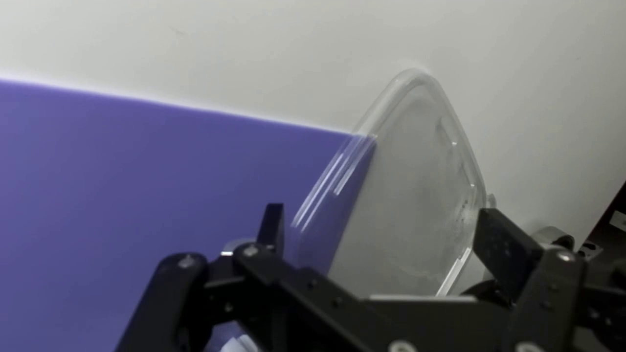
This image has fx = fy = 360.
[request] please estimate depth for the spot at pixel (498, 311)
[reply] 9.2 cm
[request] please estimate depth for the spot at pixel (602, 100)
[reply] 32.8 cm
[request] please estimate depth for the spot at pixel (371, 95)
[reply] 19.2 cm
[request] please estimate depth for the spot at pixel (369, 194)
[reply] 22.6 cm
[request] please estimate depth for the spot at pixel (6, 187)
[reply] 12.6 cm
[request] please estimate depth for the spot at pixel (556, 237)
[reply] 33.1 cm
